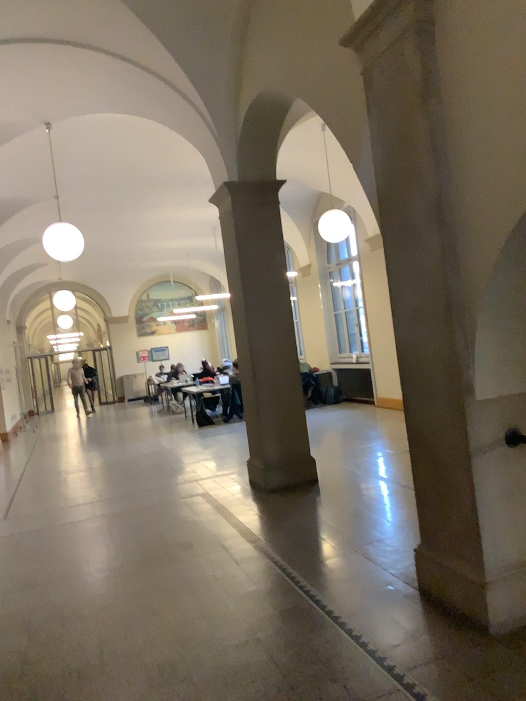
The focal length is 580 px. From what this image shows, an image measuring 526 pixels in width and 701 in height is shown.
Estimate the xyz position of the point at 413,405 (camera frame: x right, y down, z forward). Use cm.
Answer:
(85, 35, 325)

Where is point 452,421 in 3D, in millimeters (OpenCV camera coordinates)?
(1000, 415, 3055)

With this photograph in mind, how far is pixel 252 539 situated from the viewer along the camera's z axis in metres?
4.52

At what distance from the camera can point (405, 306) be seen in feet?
10.6

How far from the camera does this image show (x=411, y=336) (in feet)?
10.5

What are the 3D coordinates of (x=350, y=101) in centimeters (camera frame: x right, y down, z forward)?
(57, -156, 374)

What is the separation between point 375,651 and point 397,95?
280 cm

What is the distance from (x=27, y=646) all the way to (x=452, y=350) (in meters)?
2.87

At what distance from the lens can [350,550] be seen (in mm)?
4105

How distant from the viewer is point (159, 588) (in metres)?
3.85

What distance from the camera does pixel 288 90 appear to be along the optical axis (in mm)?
4676

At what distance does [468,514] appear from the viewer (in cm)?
299

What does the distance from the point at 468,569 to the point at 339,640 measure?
75 centimetres

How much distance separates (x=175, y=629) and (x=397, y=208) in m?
2.66

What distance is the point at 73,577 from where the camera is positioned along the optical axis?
4246 mm

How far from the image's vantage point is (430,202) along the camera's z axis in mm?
2961

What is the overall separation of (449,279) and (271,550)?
242cm

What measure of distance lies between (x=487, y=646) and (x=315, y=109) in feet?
11.6
